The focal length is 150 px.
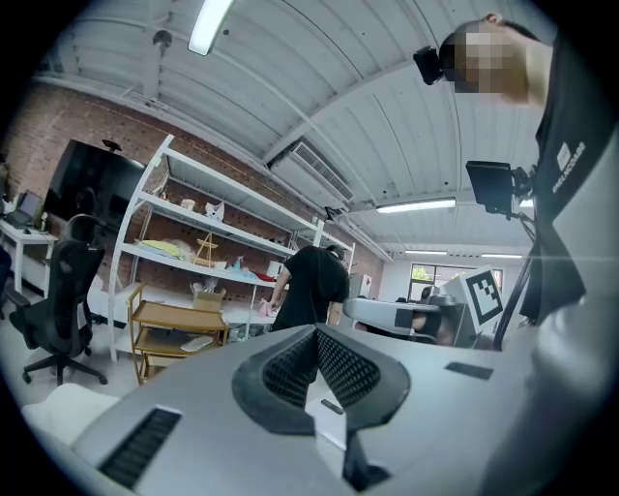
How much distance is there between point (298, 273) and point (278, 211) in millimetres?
920

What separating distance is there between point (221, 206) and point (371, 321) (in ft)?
5.75

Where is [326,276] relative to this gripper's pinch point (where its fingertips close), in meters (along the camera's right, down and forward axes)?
(0.100, 0.145, 0.938)

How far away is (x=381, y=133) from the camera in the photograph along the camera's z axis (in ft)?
4.59

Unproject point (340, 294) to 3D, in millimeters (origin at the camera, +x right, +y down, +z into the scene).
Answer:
(226, 351, 1086)

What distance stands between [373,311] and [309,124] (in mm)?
1800

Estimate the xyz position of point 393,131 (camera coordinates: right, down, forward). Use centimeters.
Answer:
(96.6, -140.3, 131.8)

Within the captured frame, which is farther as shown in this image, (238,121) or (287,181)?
(287,181)

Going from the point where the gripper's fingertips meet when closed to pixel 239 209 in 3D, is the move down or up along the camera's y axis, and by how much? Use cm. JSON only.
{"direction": "up", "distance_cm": 59.1}

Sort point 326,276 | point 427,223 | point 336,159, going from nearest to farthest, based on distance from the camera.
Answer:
point 326,276 → point 336,159 → point 427,223

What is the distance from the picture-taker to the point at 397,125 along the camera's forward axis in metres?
1.23

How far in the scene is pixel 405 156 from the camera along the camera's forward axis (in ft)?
5.17

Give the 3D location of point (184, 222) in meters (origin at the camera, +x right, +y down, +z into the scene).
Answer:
(-1.449, -0.309, 1.340)

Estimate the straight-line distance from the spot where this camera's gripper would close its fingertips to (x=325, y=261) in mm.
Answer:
975

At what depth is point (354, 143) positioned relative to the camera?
1.69m

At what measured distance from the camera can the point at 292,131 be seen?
4.623 feet

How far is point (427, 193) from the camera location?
2.01 metres

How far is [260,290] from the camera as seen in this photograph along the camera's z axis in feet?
6.83

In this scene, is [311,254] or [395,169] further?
[395,169]

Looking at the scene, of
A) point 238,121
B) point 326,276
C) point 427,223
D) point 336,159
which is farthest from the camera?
point 427,223

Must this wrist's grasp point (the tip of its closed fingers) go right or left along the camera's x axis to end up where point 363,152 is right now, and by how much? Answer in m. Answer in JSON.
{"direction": "right", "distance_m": 0.720}

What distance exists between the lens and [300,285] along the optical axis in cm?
101.6

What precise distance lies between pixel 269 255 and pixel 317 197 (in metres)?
1.27

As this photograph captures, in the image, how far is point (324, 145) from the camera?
1.80 metres

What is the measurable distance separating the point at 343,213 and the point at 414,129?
1823 mm

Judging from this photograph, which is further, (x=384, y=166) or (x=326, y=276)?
(x=384, y=166)

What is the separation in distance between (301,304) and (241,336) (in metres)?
1.14
